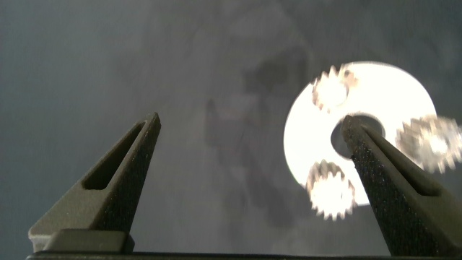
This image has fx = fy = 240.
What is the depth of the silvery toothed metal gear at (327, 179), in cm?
21.5
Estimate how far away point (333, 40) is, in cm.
20.9
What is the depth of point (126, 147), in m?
0.099
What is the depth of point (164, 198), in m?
0.274
